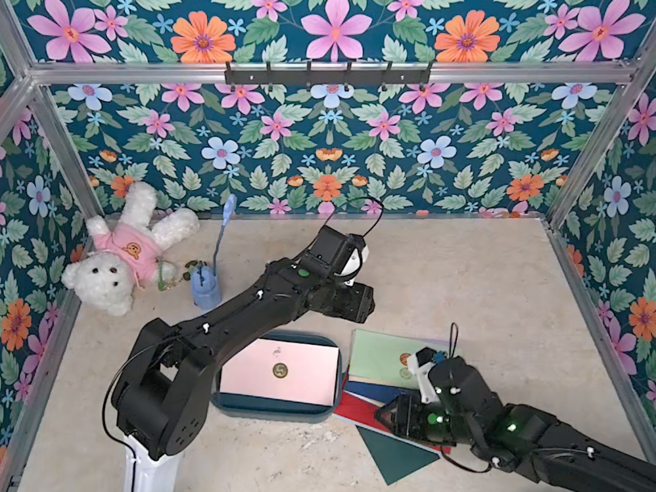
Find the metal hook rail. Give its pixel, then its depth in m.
(268, 77), 0.933 m
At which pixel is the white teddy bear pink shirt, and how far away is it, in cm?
(121, 258), 103.2 cm
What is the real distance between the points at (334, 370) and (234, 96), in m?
0.595
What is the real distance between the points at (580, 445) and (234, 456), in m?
0.557
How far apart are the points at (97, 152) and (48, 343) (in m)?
0.446
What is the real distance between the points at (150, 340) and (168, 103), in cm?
65.7
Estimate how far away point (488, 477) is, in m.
0.840
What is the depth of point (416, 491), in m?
0.823
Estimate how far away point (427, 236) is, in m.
1.199
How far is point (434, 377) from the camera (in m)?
0.670
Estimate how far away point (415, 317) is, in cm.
104.9
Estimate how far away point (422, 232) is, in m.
1.208
